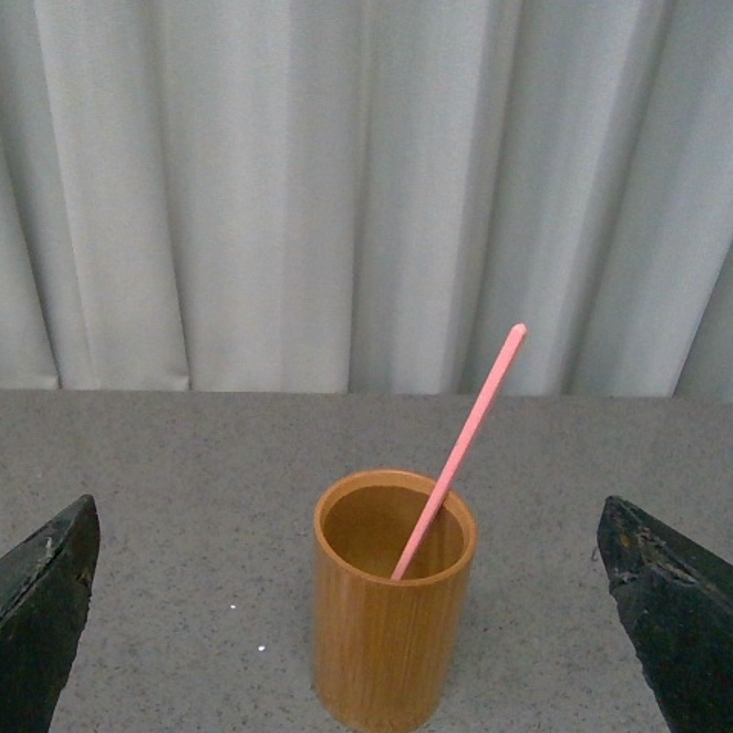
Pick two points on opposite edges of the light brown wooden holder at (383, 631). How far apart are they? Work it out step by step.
Actual span ≈ 7.5 cm
Edges: (314, 602), (462, 602)
Span in the image = 462 - 314 = 148 px
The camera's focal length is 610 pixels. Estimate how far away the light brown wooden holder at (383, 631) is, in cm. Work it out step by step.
Distance from the camera = focal length * actual span / span in the image = 610 * 7.5 / 148 = 30.9 cm
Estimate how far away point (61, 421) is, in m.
0.611
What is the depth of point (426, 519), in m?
0.313
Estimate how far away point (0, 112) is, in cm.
54.3
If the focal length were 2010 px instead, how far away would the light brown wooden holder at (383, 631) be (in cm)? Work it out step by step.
Distance from the camera = focal length * actual span / span in the image = 2010 * 7.5 / 148 = 101.9 cm
